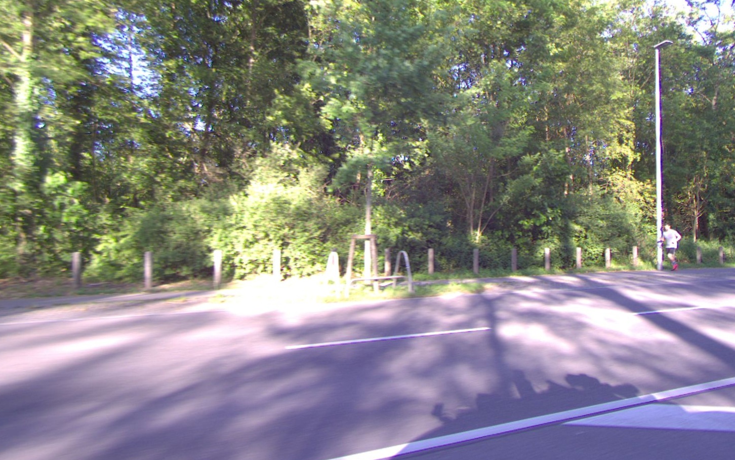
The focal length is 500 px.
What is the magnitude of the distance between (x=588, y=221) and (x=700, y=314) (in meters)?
11.8

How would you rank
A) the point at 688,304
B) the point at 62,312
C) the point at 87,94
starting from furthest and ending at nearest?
the point at 87,94, the point at 688,304, the point at 62,312

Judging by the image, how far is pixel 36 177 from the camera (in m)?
12.9

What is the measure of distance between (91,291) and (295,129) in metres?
9.48

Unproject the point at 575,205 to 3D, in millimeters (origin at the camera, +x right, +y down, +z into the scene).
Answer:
(8850, -995, 21040)

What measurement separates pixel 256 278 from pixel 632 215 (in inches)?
674

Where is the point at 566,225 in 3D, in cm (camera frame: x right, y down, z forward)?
(753, -16, 1874)

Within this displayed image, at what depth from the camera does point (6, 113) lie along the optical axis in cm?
1266

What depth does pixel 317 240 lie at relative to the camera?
1509cm

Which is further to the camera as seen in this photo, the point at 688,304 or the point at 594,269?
the point at 594,269

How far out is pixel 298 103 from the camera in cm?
1751

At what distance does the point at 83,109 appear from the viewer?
55.7ft

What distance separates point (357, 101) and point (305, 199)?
5631 millimetres

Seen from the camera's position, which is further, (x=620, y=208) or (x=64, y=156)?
(x=620, y=208)

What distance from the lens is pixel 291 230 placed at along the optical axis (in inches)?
589

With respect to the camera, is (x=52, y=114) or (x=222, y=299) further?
(x=52, y=114)

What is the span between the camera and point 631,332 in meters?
6.94

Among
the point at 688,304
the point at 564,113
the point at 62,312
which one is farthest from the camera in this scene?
the point at 564,113

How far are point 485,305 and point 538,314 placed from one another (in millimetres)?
1043

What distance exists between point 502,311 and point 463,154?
28.8 ft

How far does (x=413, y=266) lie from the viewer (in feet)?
53.2

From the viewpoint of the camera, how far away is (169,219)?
13.8 metres

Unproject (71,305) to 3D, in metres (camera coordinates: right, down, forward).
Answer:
(-5.23, 1.27, 8.96)
